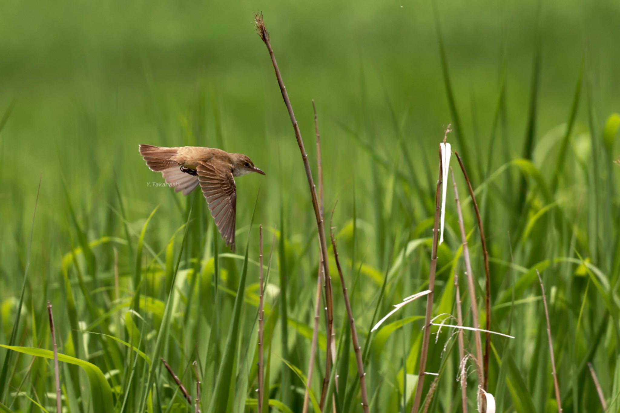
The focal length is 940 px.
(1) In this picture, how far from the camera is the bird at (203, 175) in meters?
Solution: The bird at (203, 175) lies at roughly 1.120 m from the camera.
